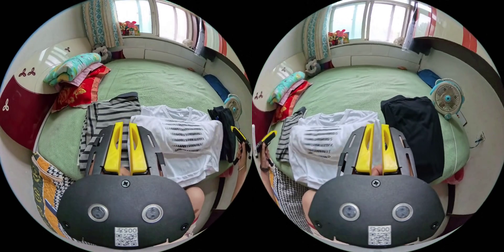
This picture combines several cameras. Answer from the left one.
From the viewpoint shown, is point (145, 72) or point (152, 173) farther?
point (145, 72)

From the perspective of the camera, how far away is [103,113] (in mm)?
347

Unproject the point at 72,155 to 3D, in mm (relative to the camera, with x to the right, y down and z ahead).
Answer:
(-268, 139, 290)

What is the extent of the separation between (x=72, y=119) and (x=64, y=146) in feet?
0.564

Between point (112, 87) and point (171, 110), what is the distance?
0.454m

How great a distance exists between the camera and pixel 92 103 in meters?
0.383

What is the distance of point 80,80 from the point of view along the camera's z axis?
0.422 m

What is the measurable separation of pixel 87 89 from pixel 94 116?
0.270 m

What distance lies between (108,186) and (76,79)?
644mm

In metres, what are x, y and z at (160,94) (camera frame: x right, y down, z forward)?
(0.228, -0.228, 0.441)

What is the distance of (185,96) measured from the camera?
1.426ft

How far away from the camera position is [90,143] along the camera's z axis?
270 mm

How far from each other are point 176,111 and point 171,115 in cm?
5.5

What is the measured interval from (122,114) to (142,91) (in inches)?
10.01

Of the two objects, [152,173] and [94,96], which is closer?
[152,173]

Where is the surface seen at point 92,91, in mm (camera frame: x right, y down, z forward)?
(-251, -263, 465)

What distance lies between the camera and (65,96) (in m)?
0.424

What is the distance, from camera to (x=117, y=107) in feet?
1.187

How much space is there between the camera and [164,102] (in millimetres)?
406

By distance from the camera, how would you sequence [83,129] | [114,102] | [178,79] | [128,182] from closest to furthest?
[128,182] < [83,129] < [114,102] < [178,79]

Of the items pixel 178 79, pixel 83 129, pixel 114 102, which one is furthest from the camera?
pixel 178 79

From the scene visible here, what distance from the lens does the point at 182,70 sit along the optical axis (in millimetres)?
743
